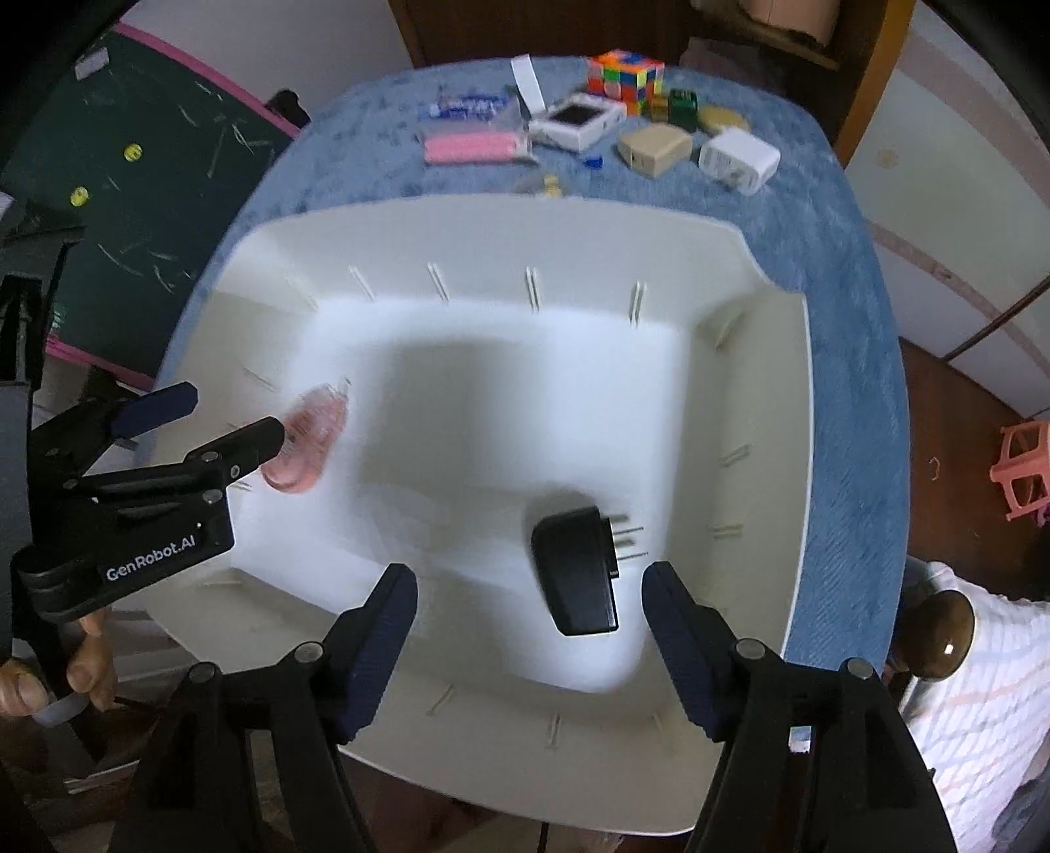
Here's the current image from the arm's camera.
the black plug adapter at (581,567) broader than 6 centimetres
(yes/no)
no
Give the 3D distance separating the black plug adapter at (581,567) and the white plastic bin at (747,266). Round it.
Somewhere around 15 centimetres.
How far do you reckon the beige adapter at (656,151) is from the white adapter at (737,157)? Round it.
My estimate is 7 centimetres.
